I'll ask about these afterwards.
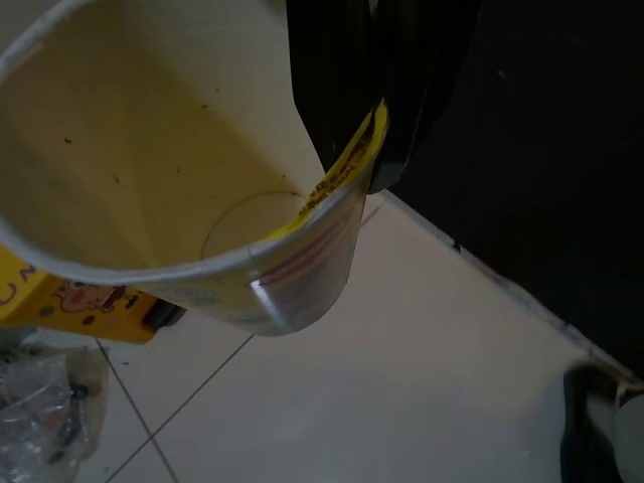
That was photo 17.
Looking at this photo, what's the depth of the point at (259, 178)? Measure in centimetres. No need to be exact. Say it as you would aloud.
Fifteen centimetres.

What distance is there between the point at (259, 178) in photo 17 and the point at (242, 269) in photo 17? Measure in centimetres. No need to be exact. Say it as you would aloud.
Ten centimetres.

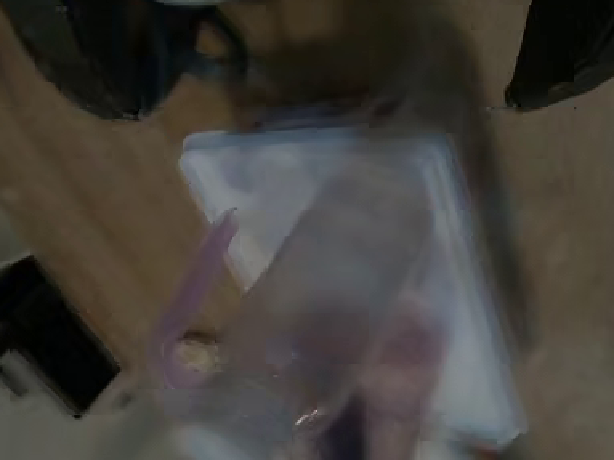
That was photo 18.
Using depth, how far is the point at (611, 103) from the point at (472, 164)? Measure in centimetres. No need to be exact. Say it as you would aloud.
Six centimetres.

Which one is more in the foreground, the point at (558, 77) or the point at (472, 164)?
The point at (558, 77).

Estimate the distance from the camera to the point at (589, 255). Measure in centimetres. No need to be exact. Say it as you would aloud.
Twenty-seven centimetres.

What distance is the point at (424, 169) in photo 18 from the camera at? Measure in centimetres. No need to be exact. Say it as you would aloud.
Twenty-four centimetres.

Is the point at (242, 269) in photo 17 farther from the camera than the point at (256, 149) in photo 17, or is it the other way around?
The point at (256, 149) in photo 17.

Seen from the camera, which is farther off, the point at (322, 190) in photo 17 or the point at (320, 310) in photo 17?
The point at (320, 310) in photo 17.

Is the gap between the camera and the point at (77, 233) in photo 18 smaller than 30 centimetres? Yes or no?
No.

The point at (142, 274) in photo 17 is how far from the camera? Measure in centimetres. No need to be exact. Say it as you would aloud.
Six centimetres.

